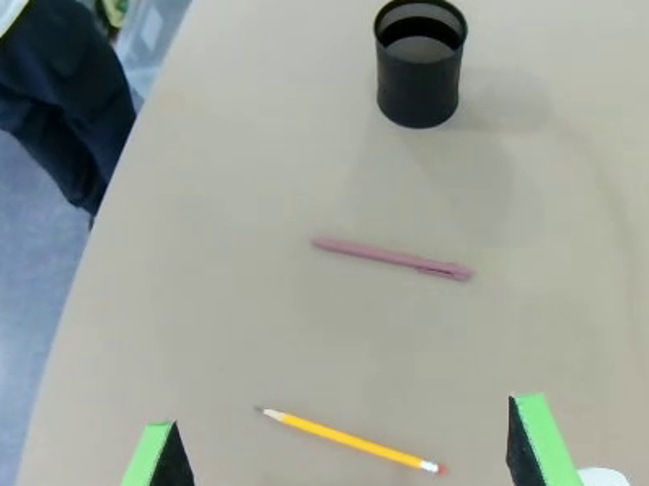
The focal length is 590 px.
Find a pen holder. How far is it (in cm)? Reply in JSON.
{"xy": [421, 31], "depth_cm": 52.3}
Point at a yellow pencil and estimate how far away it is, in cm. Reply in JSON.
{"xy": [282, 418], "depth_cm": 46.7}
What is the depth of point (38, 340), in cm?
153.6
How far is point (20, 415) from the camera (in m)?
1.46
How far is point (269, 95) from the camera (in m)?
0.59
